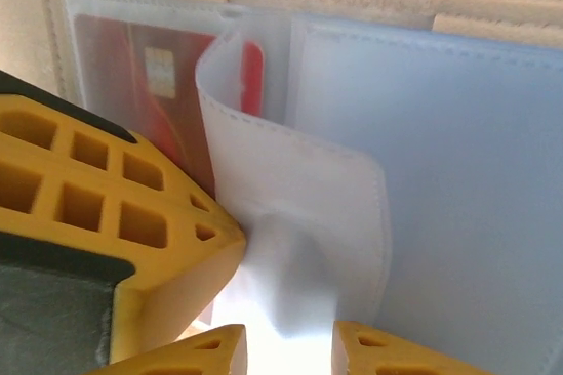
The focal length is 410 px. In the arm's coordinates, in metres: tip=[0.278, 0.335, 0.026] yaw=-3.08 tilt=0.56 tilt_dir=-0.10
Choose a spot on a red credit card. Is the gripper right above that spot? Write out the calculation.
Red credit card: pixel (138, 67)
Spot straight below the gripper: (307, 322)
Gap right in the picture ≈ -0.052 m
Gap up in the picture ≈ 0.058 m
Picture right, in the arm's axes = (cos(yaw), sin(yaw)) = (cos(-3.08), sin(-3.08)) = (-0.998, -0.062)
Picture up, in the arm's axes = (-sin(yaw), cos(yaw)) = (0.062, -0.998)
Move = gap right · picture right + gap up · picture up = -0.052 · (-0.998, -0.062) + 0.058 · (0.062, -0.998) = (0.055, -0.055) m
Goal = tip + move = (0.278, 0.335) + (0.055, -0.055) = (0.333, 0.280) m
Length of the move = √(0.055² + (-0.055)²) = 0.078 m
Lined up (within 0.02 m)? 0.078 ≥ 0.02, so no
